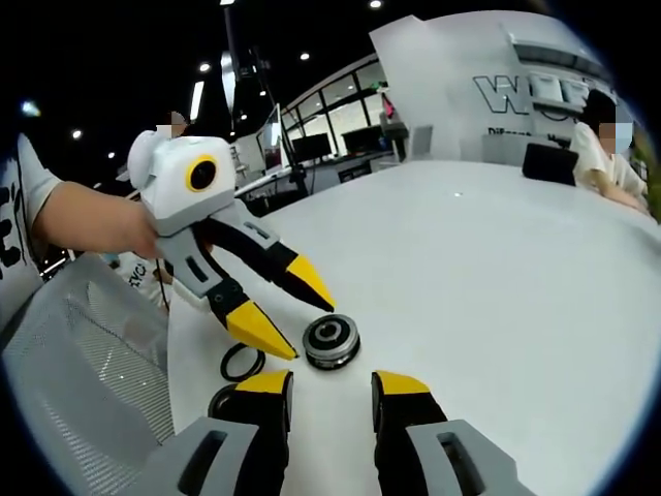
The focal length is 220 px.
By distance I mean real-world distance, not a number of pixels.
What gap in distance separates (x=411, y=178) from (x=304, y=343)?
659mm

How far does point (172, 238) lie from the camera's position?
0.132 meters

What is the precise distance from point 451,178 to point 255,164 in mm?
4594

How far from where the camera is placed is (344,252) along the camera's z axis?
302 mm

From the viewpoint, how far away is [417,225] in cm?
32.3

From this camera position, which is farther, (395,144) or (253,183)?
(395,144)

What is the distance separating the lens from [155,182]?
99 millimetres

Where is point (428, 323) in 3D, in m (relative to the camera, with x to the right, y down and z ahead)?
(0.077, 0.049, 0.160)

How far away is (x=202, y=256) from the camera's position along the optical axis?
0.452 feet

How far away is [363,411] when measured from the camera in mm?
113

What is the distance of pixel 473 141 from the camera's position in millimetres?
1599

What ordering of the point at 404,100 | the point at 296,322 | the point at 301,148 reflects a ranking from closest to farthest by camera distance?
the point at 296,322
the point at 404,100
the point at 301,148

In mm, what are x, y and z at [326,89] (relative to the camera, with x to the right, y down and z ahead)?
(-103, -3152, 3023)

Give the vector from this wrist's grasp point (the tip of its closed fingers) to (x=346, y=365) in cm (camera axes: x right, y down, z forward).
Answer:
(0.6, 1.3, 2.3)

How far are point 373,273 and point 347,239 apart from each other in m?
0.111

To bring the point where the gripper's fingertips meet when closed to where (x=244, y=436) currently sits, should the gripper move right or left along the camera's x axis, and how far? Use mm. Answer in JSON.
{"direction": "left", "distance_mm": 32}

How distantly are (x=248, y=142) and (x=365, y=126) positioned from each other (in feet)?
8.621

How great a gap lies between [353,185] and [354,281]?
1.855 feet

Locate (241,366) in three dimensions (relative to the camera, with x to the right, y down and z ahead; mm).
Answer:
(-81, 91, 166)

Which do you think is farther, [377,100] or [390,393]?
[377,100]

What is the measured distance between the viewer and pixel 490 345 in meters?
0.122

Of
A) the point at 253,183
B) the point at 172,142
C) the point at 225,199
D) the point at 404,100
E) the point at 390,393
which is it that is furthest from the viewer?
the point at 404,100

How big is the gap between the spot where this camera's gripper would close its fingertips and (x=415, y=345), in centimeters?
6.2

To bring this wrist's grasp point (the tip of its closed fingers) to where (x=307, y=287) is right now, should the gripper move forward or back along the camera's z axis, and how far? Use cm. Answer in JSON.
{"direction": "forward", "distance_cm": 3.8}

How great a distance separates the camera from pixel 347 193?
0.630m

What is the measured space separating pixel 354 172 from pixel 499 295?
2.113 m

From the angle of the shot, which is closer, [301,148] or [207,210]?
[207,210]
